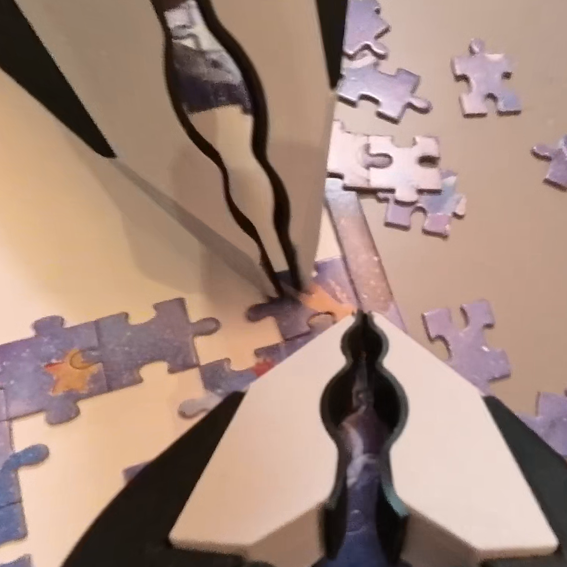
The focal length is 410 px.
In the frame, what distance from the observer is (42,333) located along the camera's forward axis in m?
0.168

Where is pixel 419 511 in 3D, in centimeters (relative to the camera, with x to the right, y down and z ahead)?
(2.3, 3.8, 6.0)

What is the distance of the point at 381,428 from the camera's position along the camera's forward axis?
0.456 feet

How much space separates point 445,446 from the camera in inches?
2.85

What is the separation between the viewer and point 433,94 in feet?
0.641

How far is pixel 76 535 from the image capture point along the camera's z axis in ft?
0.455

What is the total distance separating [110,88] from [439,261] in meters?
0.118

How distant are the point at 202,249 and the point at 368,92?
103mm

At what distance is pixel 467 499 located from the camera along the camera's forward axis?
0.199 ft

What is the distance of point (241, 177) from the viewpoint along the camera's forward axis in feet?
0.612

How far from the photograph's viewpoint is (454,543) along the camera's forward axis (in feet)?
0.179

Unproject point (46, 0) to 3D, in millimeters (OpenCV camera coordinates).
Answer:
(-46, -56, 108)

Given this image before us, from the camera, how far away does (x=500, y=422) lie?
0.076 m

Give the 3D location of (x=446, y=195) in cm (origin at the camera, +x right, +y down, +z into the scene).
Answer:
(7.1, -3.6, 17.3)
